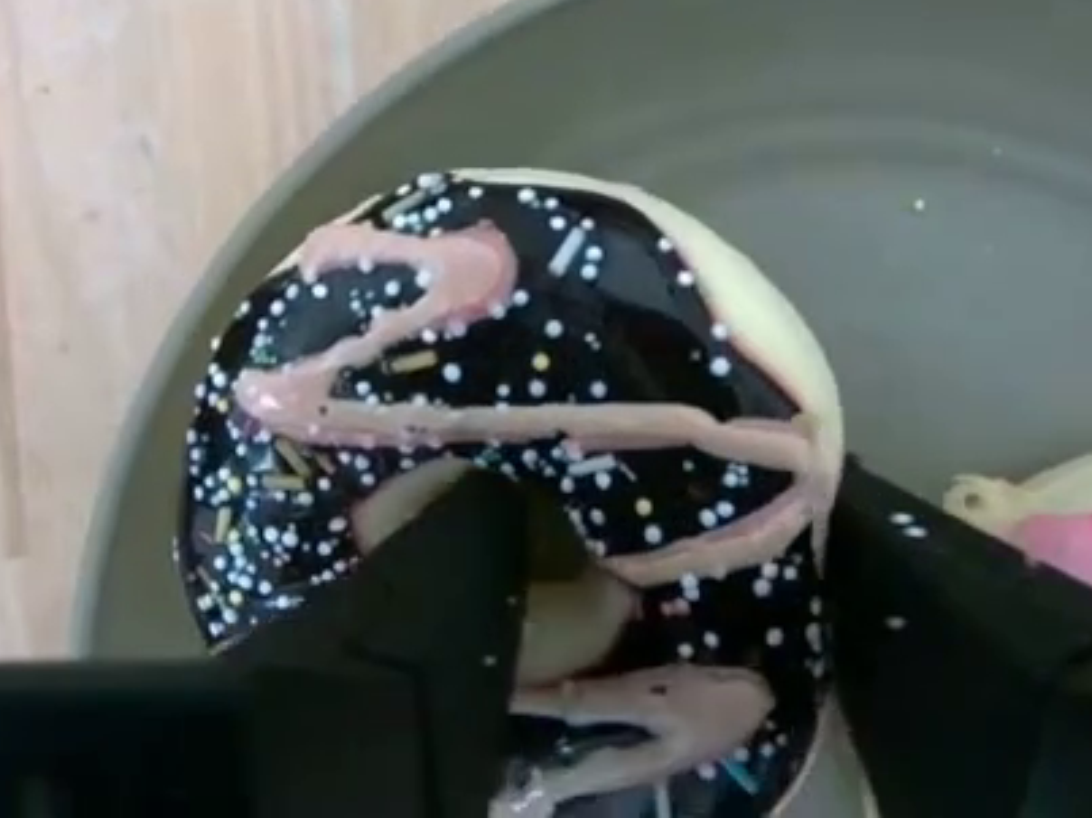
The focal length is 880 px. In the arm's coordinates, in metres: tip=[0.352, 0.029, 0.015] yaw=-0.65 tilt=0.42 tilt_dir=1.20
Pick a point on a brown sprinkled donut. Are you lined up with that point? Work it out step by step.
Brown sprinkled donut: pixel (518, 429)
Going straight down, the gripper lands at: (665, 485)
Gap right in the picture ≈ -0.014 m
Gap up in the picture ≈ 0.008 m
Picture right, in the arm's axes = (cos(yaw), sin(yaw)) = (cos(-0.65), sin(-0.65)) = (0.796, -0.605)
Picture up, in the arm's axes = (-sin(yaw), cos(yaw)) = (0.605, 0.796)
Move = gap right * picture right + gap up * picture up = -0.014 * (0.796, -0.605) + 0.008 * (0.605, 0.796) = (-0.006, 0.015) m
Goal = tip + move = (0.352, 0.029) + (-0.006, 0.015) = (0.346, 0.044) m
Distance to move = sqrt((-0.006)^2 + 0.015^2) = 0.016 m
Lined up (within 0.02 m)? 0.016 < 0.02, so yes
